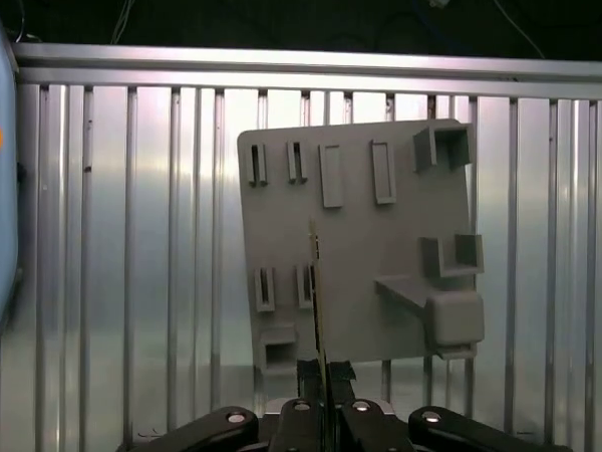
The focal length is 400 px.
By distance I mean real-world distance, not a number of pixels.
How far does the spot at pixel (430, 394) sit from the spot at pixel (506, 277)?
Roughly 5.2 inches.
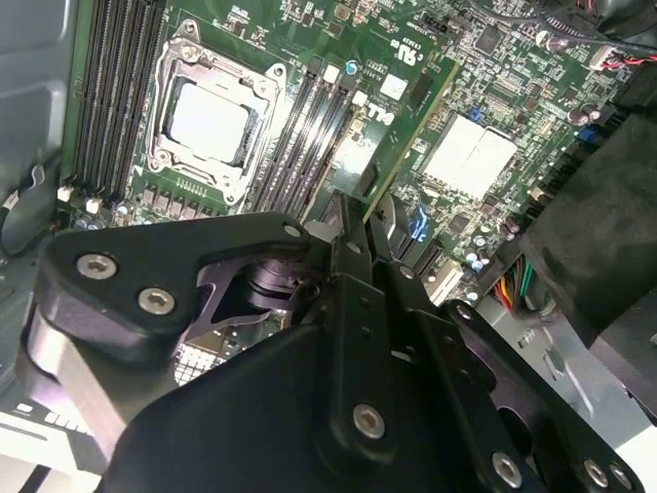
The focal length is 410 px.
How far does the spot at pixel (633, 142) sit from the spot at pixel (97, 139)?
Roughly 12.7 inches.
